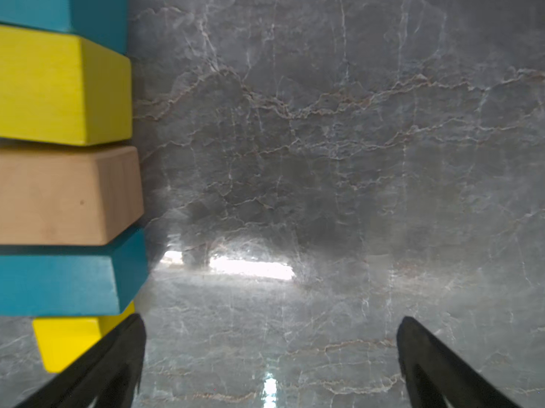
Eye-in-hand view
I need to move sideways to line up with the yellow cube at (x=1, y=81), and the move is 3.1 inches left.
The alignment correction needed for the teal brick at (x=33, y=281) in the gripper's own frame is 3.5 inches left and 0.7 inches up.
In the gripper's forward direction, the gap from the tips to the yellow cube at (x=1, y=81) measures 0.6 inches.
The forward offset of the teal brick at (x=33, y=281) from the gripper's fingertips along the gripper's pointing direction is 0.2 inches.
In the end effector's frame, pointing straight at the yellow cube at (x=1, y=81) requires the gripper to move up.
